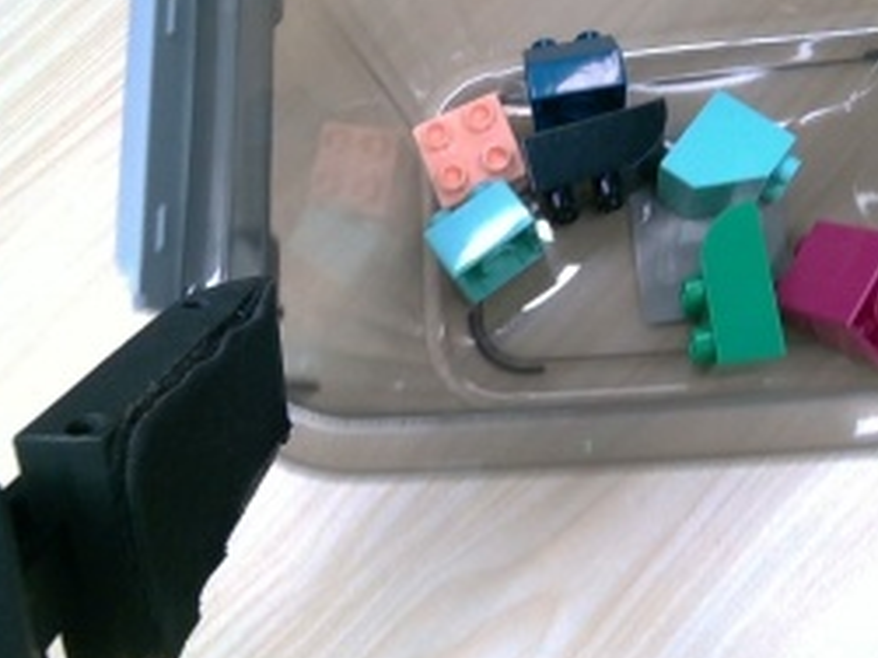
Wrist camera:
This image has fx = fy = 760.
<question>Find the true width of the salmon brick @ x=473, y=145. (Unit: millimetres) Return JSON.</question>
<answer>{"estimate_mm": 32}</answer>
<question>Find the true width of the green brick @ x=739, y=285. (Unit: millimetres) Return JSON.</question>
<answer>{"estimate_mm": 27}</answer>
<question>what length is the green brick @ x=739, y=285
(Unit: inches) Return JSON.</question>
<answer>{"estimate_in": 1.9}</answer>
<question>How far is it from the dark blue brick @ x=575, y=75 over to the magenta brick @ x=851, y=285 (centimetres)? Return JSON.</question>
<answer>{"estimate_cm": 10.8}</answer>
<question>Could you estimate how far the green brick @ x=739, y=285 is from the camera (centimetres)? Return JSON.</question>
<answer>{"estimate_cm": 22.7}</answer>
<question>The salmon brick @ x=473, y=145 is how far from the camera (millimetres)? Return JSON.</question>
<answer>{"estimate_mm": 258}</answer>
